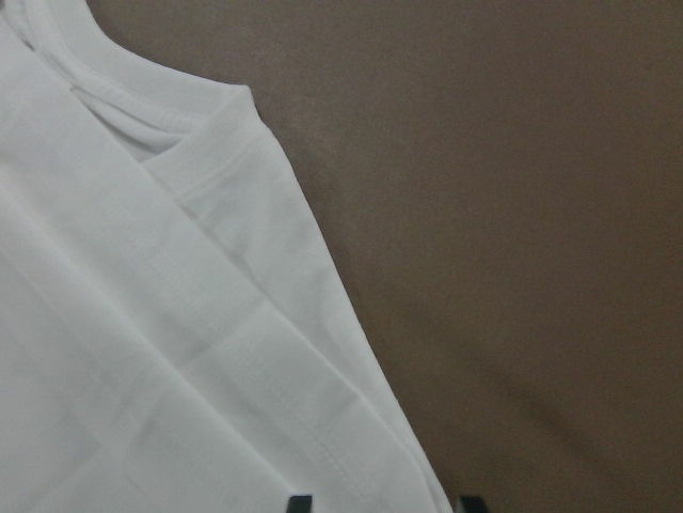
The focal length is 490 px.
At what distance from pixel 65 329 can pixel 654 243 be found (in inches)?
8.45

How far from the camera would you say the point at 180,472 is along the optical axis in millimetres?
166

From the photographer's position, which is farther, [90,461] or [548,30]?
[548,30]

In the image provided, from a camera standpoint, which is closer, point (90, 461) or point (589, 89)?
point (90, 461)

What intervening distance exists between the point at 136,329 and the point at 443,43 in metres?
0.17

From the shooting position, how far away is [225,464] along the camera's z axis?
0.541 ft

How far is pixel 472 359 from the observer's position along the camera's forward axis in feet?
0.55

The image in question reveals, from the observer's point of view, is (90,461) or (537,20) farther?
(537,20)

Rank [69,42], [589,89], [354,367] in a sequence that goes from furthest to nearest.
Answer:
[69,42], [589,89], [354,367]

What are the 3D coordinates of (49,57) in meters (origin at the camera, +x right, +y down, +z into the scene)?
(-0.132, -0.089, 0.221)

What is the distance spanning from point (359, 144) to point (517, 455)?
0.12 meters

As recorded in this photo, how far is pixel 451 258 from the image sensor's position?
17.9 centimetres

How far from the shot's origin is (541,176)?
185 millimetres

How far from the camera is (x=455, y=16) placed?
0.691 ft

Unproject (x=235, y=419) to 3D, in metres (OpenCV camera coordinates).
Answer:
(-0.037, 0.056, 0.169)

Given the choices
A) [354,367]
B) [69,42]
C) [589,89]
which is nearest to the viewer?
[354,367]

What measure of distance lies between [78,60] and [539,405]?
0.23m

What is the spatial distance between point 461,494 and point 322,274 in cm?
8.6

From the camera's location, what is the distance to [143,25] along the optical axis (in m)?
0.23

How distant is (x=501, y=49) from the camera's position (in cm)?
20.3

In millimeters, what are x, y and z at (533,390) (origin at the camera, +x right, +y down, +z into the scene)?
(63, 45, 163)

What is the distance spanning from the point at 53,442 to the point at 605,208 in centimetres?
21.4

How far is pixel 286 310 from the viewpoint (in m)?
0.18
